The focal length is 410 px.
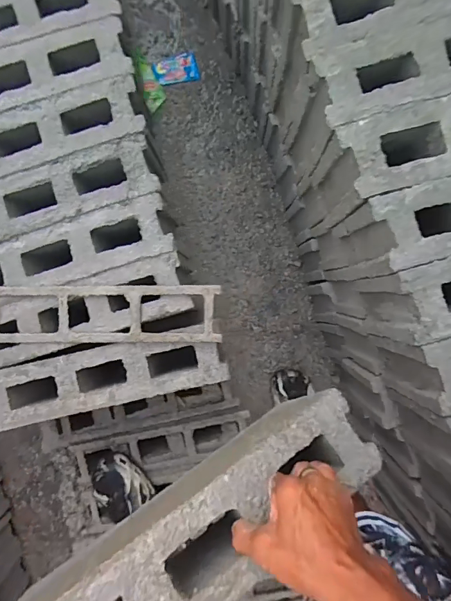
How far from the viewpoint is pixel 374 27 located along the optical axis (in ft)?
1.72

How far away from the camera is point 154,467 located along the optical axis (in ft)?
2.89

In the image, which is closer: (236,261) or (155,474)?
(155,474)

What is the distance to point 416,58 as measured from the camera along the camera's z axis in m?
0.52

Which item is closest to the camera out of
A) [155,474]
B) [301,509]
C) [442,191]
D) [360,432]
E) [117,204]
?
[301,509]

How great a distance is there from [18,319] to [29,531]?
771mm

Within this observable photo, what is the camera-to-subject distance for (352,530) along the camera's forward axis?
339 millimetres

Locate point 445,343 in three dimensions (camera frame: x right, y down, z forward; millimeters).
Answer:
(275, 54, 512)

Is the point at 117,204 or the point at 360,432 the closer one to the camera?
the point at 117,204

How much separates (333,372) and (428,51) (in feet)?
2.58

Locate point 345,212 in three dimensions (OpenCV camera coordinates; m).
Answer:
(0.176, -0.130, 0.601)

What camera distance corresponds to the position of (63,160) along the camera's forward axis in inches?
25.75

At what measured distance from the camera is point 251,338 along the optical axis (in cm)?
112.6

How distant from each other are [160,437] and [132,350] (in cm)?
30.0

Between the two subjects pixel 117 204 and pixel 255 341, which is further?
pixel 255 341

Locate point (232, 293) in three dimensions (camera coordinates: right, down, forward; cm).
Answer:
(2.0, -2.0, 112.6)

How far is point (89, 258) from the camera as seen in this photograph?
652 millimetres

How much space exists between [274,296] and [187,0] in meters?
0.85

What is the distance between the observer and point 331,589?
11.88 inches

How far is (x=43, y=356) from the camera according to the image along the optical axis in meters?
0.67

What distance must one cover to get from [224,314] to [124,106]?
61.0 centimetres

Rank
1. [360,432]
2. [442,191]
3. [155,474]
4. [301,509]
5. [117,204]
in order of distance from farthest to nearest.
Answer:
[360,432], [155,474], [117,204], [442,191], [301,509]

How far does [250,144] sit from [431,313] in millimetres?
789
